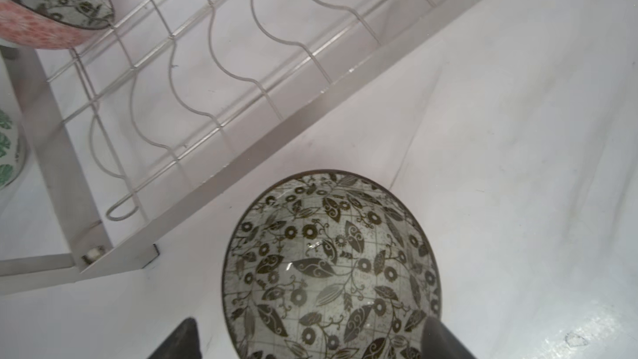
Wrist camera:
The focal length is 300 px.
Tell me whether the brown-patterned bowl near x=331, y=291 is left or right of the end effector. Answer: right
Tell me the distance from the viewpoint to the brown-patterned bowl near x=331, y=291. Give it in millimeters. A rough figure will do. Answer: 189
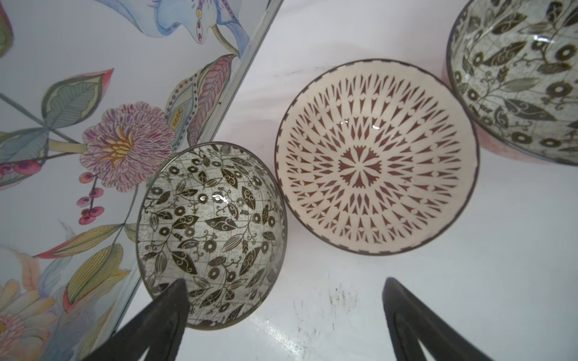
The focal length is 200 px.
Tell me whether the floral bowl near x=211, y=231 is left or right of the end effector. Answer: left
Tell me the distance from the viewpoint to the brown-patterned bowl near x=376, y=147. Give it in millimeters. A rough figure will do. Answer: 162
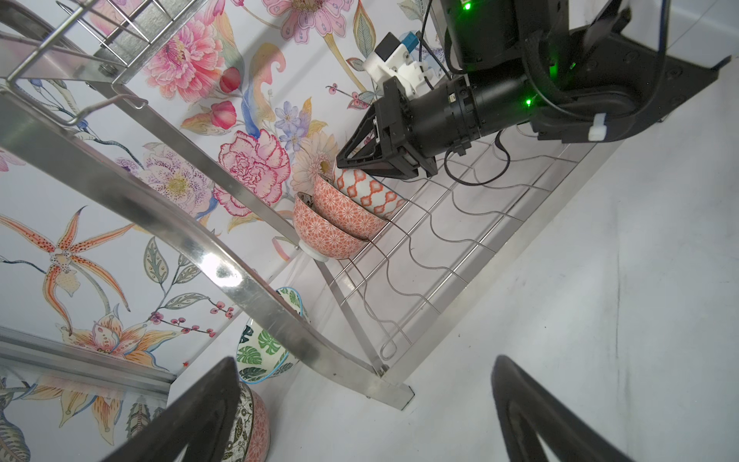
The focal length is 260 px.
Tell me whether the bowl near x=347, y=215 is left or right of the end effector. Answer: left
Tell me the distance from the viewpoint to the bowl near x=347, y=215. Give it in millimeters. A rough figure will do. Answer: 314
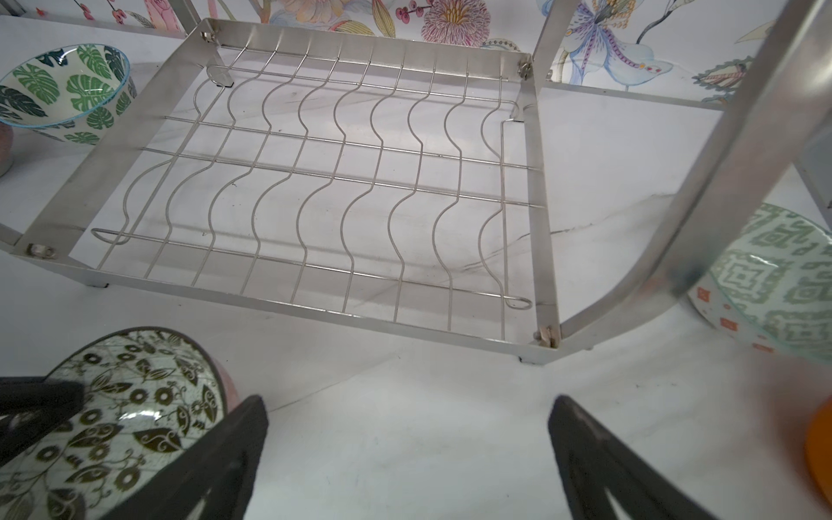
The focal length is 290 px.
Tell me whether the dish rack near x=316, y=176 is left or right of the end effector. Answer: left
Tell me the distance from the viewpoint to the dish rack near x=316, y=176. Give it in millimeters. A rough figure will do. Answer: 286
